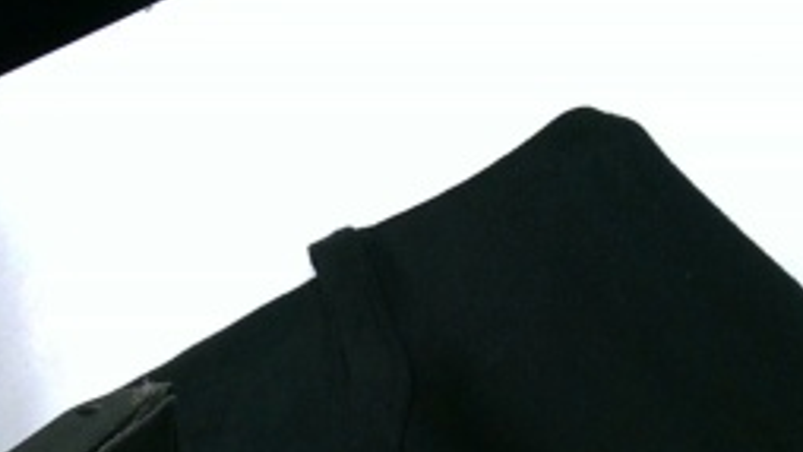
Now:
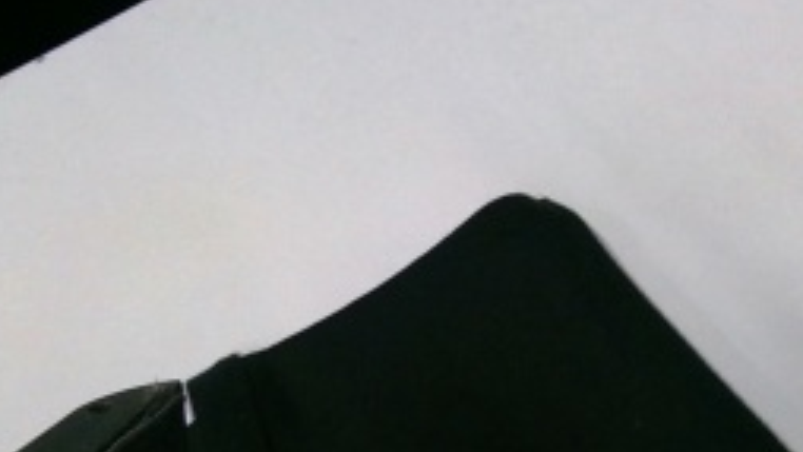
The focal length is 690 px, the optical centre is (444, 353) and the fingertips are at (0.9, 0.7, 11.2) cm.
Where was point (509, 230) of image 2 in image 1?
[582, 136]
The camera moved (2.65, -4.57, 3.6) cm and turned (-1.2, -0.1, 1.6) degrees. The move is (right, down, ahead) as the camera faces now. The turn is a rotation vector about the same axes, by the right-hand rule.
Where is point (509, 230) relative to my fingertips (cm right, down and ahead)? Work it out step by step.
Match in image 1: (582, 136)
Lens distortion: small
With the camera's turn undone = (582, 136) rotated by (1.2, 0.1, -1.6) degrees = (578, 116)
Shift in y = 116 - 230 = -114 px
Pixels from centre = 116 - 353 = -237 px
Depth = (focal length * move down - pixels from centre * move ahead) / shift = (690 * (-4.57) - (-237) * 3.6) / (-114) = (-3153.3 - (-853.2)) / (-114) = -2300.1 / (-114) = 20.2 cm
Right of the camera = (x - centre x) * depth / focal length = (509 - 444) * 20.2 / 690 = 1.9 cm
Down from the camera = (y - centre y) * depth / focal length = (230 - 353) * 20.2 / 690 = -3.6 cm
From the fingertips = (right, down, depth) - fingertips = (1.9, -3.6, 20.2) - (0.9, 0.7, 11.2) = (1.0, -4.3, 9.0) cm
Between the fingers? no
